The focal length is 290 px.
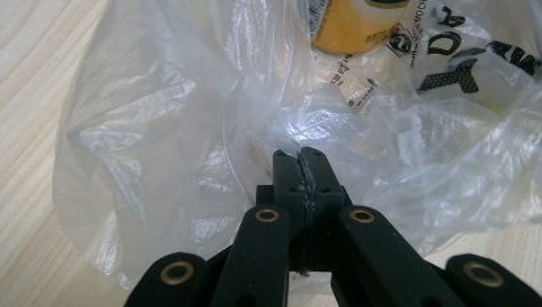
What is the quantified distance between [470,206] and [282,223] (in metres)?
0.08

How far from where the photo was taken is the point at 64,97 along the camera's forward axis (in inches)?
5.73

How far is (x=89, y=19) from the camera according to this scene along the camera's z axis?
0.16 meters

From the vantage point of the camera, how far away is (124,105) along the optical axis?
132 mm

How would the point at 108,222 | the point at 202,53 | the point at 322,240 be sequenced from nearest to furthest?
the point at 322,240, the point at 108,222, the point at 202,53

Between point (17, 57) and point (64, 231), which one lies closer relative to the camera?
point (64, 231)

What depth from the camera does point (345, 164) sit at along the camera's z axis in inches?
4.59

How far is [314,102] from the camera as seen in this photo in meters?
0.13

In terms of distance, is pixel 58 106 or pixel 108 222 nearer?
pixel 108 222

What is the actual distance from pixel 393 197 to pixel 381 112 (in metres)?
0.04

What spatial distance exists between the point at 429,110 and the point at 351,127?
0.03 m

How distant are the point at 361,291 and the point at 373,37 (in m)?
0.12

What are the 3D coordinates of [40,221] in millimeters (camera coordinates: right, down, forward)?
(-107, 31, 131)

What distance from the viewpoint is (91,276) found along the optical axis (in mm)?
125

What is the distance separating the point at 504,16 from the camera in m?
0.13

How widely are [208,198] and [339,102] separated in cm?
7.0

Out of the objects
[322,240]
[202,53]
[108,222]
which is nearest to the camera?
[322,240]

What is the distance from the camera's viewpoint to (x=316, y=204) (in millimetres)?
78

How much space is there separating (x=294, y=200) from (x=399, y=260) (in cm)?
3.0

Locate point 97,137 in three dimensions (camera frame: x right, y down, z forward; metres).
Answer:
(-0.076, -0.007, 0.124)

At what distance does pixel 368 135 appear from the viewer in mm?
124

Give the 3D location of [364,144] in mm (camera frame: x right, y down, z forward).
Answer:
(40, -4, 123)

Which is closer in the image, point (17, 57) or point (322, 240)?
point (322, 240)
